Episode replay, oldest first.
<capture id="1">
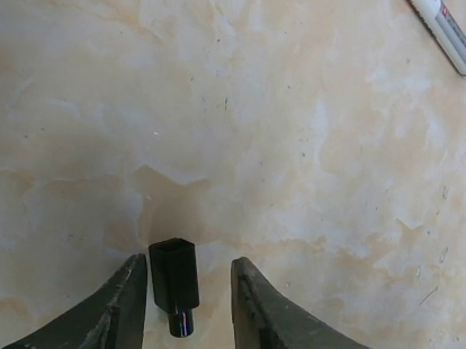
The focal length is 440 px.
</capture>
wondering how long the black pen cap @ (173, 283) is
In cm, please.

3.6

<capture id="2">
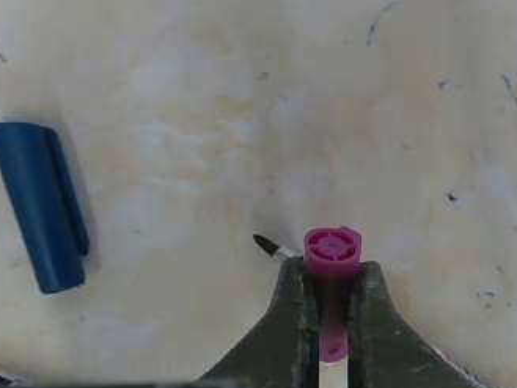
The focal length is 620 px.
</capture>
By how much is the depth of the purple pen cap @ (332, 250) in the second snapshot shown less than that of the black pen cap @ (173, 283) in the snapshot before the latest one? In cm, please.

2.0

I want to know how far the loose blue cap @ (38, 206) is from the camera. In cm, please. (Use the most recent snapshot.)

14.3

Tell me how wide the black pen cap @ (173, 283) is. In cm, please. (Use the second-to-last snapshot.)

1.6

